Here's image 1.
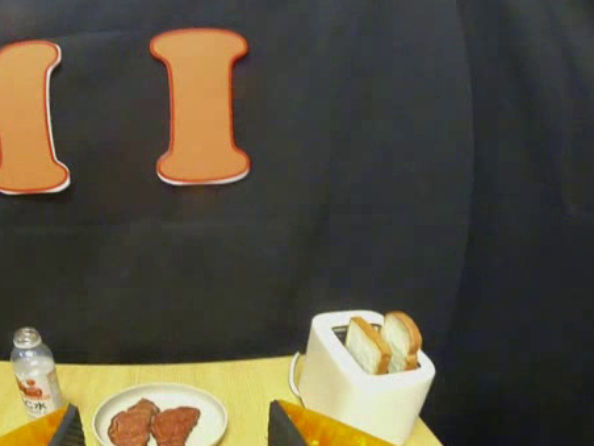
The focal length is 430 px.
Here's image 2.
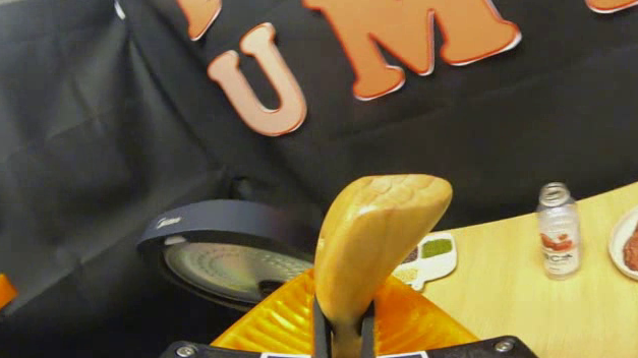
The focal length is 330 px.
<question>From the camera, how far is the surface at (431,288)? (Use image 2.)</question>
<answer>56.2cm.</answer>
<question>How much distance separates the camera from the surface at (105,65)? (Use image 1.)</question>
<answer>61.8cm.</answer>
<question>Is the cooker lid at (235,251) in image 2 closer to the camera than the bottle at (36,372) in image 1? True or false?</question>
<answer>True.</answer>
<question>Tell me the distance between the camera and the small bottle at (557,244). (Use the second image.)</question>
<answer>36.9cm.</answer>
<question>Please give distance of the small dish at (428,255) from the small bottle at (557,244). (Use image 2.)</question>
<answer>30.3cm.</answer>
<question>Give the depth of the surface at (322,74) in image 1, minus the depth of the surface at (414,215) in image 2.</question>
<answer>63.8cm.</answer>
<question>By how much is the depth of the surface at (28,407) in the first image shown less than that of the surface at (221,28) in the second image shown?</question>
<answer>30.7cm.</answer>
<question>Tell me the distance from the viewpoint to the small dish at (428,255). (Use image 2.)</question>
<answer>64.4cm.</answer>
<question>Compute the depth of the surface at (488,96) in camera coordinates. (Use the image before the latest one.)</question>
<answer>77.9cm.</answer>
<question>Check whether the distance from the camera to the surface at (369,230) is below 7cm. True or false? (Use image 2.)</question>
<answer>False.</answer>
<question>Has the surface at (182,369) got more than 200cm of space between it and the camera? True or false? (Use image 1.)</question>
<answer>False.</answer>
